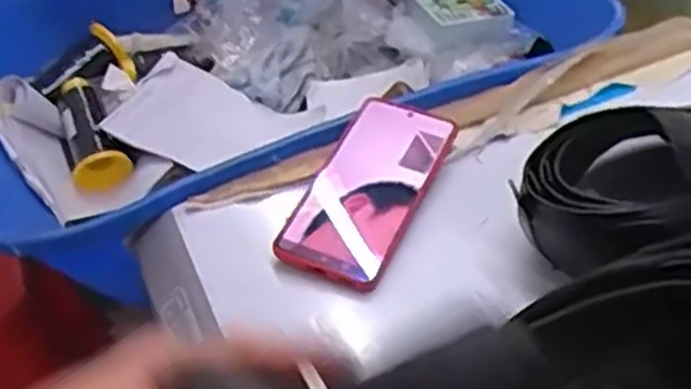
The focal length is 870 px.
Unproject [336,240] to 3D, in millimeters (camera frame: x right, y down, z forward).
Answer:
(-7, 32, 619)

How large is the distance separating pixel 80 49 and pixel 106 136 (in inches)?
6.40

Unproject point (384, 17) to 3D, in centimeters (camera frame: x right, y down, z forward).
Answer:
(4.4, -20.1, 97.8)

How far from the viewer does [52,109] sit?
925 mm

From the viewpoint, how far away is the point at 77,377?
333mm

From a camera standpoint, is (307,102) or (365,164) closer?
(365,164)

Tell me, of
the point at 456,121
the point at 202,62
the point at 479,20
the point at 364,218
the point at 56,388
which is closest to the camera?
the point at 56,388

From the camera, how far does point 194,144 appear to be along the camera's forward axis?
953mm

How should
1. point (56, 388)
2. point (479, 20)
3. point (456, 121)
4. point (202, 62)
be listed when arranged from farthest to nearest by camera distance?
1. point (202, 62)
2. point (479, 20)
3. point (456, 121)
4. point (56, 388)

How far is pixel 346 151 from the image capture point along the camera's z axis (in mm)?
661

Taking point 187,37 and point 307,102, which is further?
point 187,37

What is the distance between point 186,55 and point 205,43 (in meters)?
0.029

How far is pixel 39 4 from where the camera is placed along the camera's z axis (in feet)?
3.186

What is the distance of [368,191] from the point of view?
25.08 inches

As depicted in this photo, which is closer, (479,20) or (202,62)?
(479,20)

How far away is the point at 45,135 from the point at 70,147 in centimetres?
3.0

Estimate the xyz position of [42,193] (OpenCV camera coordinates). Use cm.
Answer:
(-30.0, 0.0, 84.6)

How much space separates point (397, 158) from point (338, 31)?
388 mm

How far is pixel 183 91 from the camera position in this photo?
96.7 cm

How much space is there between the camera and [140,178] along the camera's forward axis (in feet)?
2.962

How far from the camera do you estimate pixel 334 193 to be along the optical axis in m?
0.643

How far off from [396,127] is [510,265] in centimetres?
14.0

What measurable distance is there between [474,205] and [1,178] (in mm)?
461
